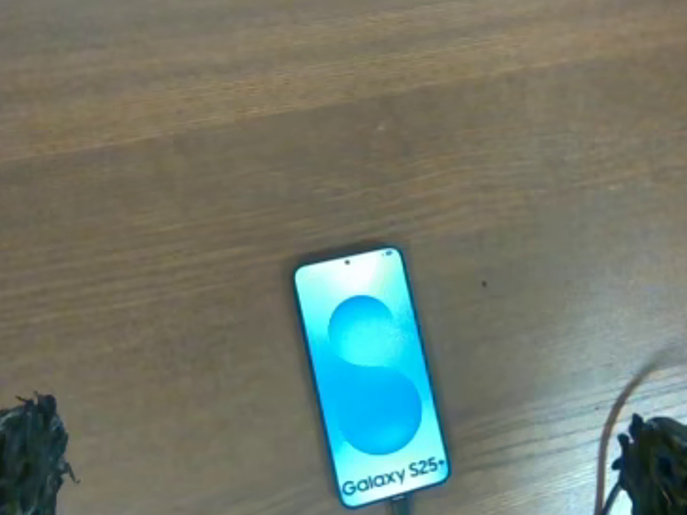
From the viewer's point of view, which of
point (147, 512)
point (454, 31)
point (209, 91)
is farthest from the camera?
point (454, 31)

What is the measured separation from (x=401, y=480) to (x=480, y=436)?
0.062 metres

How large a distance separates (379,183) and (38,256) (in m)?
0.224

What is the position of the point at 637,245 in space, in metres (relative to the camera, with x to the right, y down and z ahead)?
(0.219, -0.009, 0.449)

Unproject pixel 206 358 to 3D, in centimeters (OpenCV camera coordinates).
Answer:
(-8.7, 6.4, 39.5)

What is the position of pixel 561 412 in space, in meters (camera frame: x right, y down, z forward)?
(0.153, 0.108, 0.429)

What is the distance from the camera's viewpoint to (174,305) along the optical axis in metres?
0.395

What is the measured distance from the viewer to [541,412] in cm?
42.7

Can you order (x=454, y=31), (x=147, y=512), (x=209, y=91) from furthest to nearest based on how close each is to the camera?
(x=454, y=31)
(x=209, y=91)
(x=147, y=512)

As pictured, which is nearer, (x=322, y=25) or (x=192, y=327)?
(x=192, y=327)

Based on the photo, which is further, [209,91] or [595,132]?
[595,132]

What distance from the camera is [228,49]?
413 mm

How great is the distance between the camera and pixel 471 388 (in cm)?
42.0

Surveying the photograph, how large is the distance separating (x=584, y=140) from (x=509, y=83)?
0.071 m

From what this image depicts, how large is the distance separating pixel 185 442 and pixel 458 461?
0.179m

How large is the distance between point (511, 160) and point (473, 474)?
0.220m

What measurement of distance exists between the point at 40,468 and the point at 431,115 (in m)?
0.381

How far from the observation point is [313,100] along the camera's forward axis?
420mm

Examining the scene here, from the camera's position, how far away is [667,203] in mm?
456

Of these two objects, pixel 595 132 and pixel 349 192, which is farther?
pixel 595 132

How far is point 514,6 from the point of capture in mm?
450

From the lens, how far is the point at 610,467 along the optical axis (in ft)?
1.415

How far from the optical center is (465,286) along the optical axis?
42.6 centimetres
